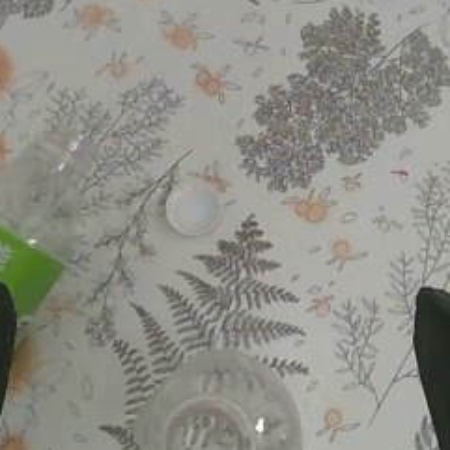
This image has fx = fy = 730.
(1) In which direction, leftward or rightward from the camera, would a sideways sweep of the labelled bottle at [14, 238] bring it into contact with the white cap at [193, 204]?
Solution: rightward
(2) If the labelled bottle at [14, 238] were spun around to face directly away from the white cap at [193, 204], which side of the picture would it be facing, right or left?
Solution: left
